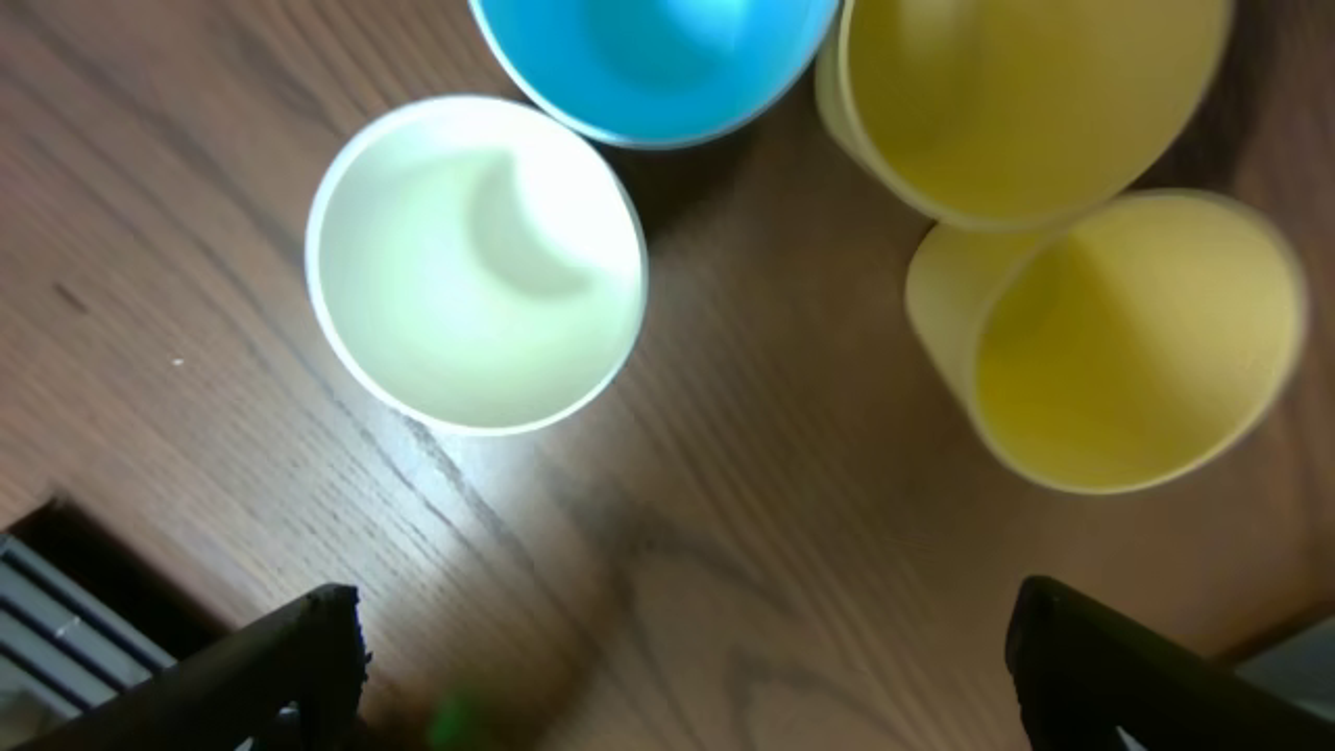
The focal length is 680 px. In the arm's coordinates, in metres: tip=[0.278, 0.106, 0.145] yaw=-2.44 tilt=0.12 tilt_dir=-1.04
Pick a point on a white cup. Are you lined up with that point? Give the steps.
White cup: at (480, 263)
Spot straight below the gripper: (662, 324)
Gap right in the picture ~ -0.063 m
Gap up in the picture ~ 0.022 m
Picture right, in the arm's axes = (cos(yaw), sin(yaw)) = (cos(-2.44), sin(-2.44)) = (-0.764, -0.645)
Picture up, in the arm's axes = (-sin(yaw), cos(yaw)) = (0.645, -0.764)
Move = gap right * picture right + gap up * picture up = -0.063 * (-0.764, -0.645) + 0.022 * (0.645, -0.764) = (0.062, 0.024) m
Goal = tip + move = (0.278, 0.106) + (0.062, 0.024) = (0.340, 0.130) m
Length of the move = sqrt(0.062**2 + 0.024**2) = 0.066 m
Lined up (within 0.02 m)? 0.066 >= 0.02, so no
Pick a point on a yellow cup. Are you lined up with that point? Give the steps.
Yellow cup: at (1110, 326)
Spot straight below the gripper: (662, 324)
Gap right in the picture ~ 0.137 m
Gap up in the picture ~ 0.011 m
Picture right, in the arm's axes = (cos(yaw), sin(yaw)) = (cos(-2.44), sin(-2.44)) = (-0.764, -0.645)
Picture up, in the arm's axes = (-sin(yaw), cos(yaw)) = (0.645, -0.764)
Move = gap right * picture right + gap up * picture up = 0.137 * (-0.764, -0.645) + 0.011 * (0.645, -0.764) = (-0.098, -0.097) m
Goal = tip + move = (0.278, 0.106) + (-0.098, -0.097) = (0.180, 0.009) m
Length of the move = sqrt((-0.098)**2 + (-0.097)**2) = 0.138 m
Lined up (within 0.02 m)? 0.138 >= 0.02, so no
